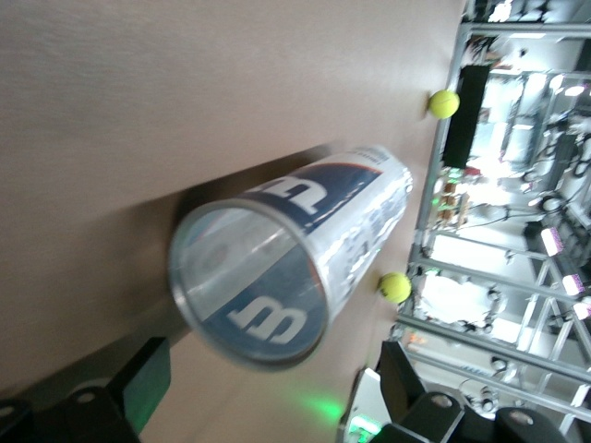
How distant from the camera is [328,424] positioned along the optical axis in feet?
1.997

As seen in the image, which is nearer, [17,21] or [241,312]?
[17,21]

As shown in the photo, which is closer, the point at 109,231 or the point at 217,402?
the point at 109,231

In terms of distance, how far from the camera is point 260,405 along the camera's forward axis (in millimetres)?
292

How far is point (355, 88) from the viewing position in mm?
332

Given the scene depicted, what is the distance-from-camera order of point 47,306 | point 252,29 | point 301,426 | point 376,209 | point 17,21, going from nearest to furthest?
point 17,21
point 47,306
point 252,29
point 376,209
point 301,426

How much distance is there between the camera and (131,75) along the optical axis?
0.384ft

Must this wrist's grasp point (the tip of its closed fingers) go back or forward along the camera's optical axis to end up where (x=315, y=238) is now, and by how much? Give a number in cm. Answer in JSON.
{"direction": "back", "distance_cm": 2.4}

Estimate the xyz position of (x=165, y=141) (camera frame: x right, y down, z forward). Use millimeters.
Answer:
(-51, -32, 137)

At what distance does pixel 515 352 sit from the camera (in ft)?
4.210

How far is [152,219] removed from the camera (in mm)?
140

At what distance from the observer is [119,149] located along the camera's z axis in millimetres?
119

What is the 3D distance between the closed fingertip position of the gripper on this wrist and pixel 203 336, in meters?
0.035

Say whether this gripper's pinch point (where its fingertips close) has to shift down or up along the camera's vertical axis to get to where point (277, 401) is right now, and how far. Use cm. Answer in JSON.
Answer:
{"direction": "down", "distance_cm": 10.2}

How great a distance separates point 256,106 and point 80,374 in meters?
0.143

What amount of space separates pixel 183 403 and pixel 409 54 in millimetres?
533

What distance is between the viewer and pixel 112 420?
3.64 inches

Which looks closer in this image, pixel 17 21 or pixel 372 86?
pixel 17 21

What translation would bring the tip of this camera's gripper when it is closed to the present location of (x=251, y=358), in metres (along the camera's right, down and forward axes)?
(-0.011, -0.002, -0.004)

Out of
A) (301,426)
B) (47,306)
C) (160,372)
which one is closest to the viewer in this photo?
(47,306)

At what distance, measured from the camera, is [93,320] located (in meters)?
0.125

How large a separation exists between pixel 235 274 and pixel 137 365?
65mm

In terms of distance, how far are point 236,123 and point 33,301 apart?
0.113m

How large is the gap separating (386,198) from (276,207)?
0.093 meters

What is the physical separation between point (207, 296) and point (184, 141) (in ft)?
0.234

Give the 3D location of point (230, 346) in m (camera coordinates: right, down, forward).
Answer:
(-0.031, 0.056, 0.164)

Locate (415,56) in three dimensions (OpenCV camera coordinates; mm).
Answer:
(186, -269, 567)
